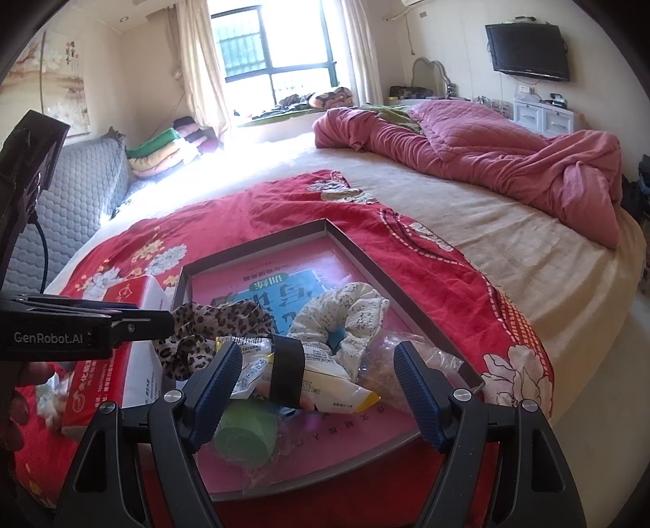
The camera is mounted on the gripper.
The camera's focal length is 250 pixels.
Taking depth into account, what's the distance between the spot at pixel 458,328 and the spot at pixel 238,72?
~3.842m
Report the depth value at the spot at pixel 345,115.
~0.895m
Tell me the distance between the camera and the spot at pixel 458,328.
~0.203m
